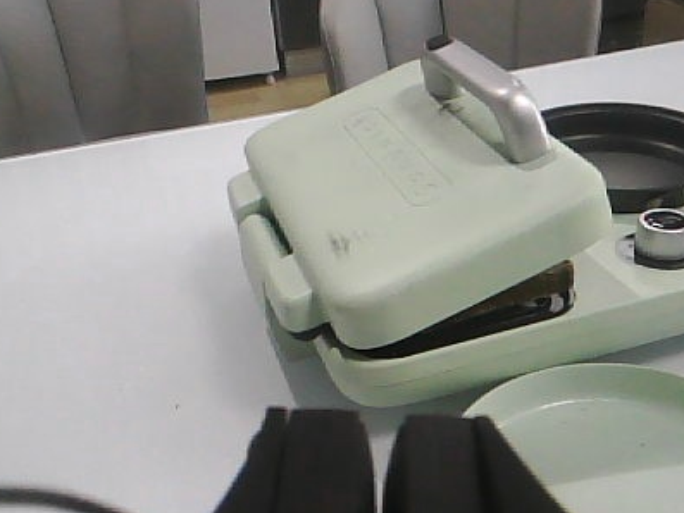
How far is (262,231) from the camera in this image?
1.780 ft

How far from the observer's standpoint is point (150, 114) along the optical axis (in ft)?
5.85

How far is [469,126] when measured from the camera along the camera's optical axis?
521 mm

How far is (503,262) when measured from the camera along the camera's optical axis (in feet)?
1.43

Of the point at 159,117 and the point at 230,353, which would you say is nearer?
the point at 230,353

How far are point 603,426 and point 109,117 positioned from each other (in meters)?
1.51

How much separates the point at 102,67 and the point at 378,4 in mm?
627

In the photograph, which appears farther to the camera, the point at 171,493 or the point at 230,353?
the point at 230,353

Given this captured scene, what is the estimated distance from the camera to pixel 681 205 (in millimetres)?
552

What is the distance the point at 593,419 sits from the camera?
464 millimetres

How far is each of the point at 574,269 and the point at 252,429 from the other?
8.42 inches

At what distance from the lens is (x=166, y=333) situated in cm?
58.8

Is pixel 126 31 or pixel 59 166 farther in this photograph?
pixel 126 31

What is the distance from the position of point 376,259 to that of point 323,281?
1.22 inches

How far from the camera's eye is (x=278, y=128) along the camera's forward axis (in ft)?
2.01

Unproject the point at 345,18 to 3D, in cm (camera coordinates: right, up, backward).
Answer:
(0.6, 37.7, -134.7)

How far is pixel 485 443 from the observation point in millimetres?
105

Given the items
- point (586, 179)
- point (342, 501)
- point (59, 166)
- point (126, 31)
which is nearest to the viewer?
point (342, 501)

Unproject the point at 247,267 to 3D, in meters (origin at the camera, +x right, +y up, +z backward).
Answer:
(-0.062, -0.007, -0.561)

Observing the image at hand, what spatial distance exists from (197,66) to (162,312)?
1197 mm

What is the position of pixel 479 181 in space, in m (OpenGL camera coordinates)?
(0.077, 0.042, -0.469)

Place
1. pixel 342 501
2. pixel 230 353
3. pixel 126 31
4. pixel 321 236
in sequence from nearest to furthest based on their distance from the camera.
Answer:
1. pixel 342 501
2. pixel 321 236
3. pixel 230 353
4. pixel 126 31

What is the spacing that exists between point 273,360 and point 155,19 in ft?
4.24
